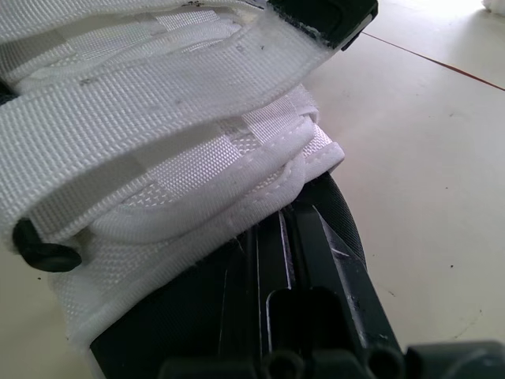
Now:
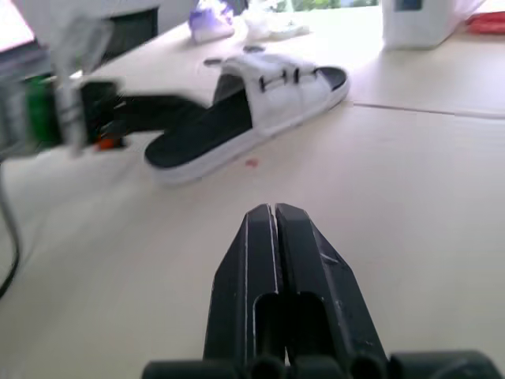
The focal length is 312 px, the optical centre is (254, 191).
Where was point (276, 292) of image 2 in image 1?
on the gripper
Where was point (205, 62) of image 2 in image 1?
out of view
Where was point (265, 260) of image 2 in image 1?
on the gripper
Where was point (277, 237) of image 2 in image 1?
on the gripper
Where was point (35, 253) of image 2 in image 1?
out of view
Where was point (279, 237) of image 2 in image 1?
on the gripper
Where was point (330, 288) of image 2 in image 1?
on the gripper
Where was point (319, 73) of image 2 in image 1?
out of view
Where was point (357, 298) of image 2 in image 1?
on the gripper
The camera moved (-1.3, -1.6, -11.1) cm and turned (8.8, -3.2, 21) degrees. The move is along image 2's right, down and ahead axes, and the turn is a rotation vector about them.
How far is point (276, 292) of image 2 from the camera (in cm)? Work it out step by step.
Match in image 1: it moves with the camera, so can't triangulate
Depth by eye ≈ 6.2 cm
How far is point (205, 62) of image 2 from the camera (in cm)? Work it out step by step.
Match in image 1: out of view, so can't triangulate
Depth by eye ≈ 52.1 cm
